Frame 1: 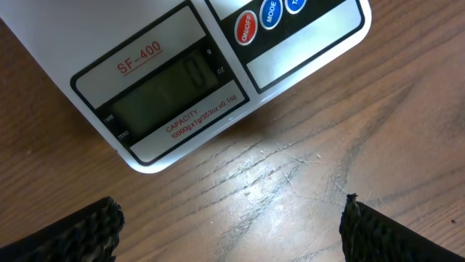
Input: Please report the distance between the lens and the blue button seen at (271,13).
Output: 11.4 centimetres
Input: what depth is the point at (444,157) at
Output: 16.4 centimetres
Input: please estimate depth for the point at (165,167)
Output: 13.1 centimetres
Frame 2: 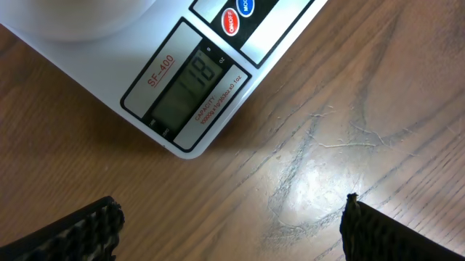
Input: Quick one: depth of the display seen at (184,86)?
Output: 15.1 centimetres
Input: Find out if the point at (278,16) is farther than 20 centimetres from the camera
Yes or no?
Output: no
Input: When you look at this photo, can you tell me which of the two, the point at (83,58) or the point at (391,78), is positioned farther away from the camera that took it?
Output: the point at (391,78)
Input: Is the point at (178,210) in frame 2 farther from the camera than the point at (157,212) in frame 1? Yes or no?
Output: yes
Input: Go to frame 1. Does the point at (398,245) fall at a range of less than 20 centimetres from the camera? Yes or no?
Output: yes
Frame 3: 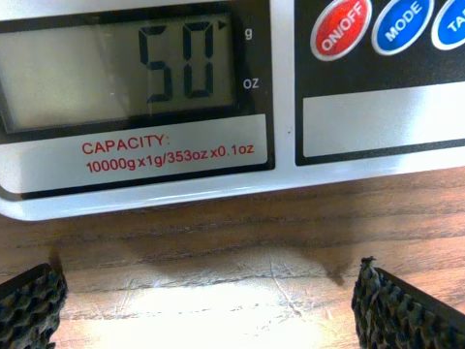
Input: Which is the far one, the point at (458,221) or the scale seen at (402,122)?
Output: the point at (458,221)
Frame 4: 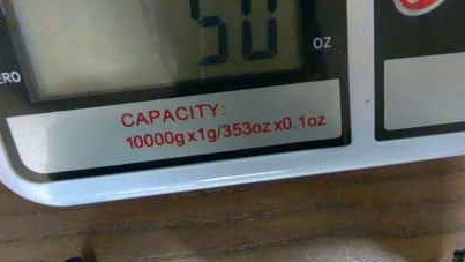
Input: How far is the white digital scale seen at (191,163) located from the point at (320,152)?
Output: 2.7 centimetres
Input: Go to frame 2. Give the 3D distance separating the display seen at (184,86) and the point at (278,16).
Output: 7.3 centimetres
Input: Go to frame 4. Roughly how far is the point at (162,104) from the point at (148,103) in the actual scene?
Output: 0.3 centimetres
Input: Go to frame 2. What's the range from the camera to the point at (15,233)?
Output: 18.8 centimetres
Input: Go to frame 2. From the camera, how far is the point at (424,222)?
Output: 18.3 centimetres
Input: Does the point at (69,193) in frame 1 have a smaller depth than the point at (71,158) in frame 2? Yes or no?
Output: yes
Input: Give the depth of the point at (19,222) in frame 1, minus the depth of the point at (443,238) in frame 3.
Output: 2.9 centimetres
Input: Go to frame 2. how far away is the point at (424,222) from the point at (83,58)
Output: 27.2 centimetres
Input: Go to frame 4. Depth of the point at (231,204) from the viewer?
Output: 9.7 centimetres
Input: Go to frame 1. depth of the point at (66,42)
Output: 10.5 centimetres
